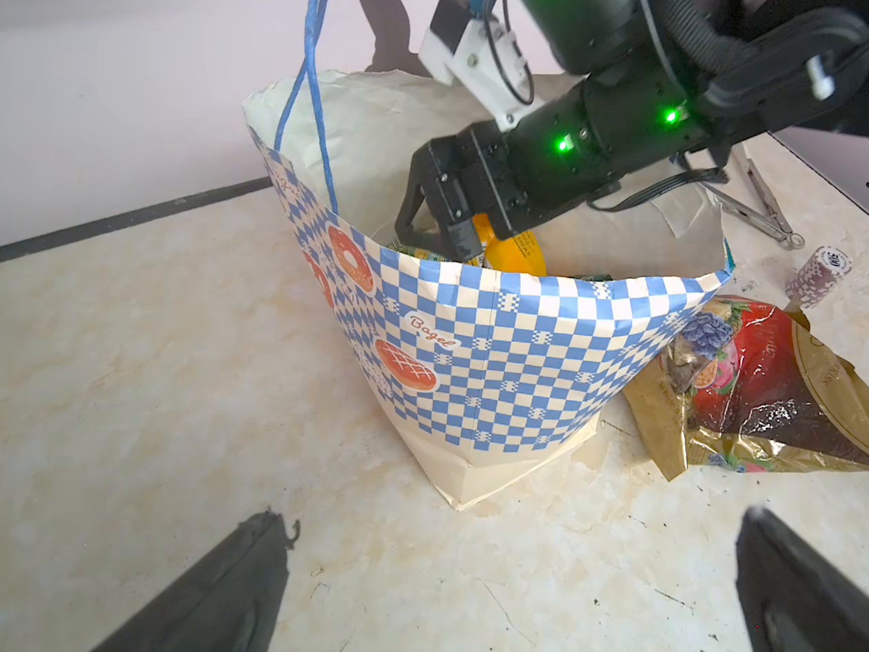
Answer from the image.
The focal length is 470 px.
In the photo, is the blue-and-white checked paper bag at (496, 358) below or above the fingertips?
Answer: above
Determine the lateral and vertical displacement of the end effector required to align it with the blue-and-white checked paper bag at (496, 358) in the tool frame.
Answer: left by 4 millimetres / down by 73 millimetres
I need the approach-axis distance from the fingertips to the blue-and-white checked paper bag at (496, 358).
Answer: approx. 157 millimetres
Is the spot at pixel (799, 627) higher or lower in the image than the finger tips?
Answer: lower
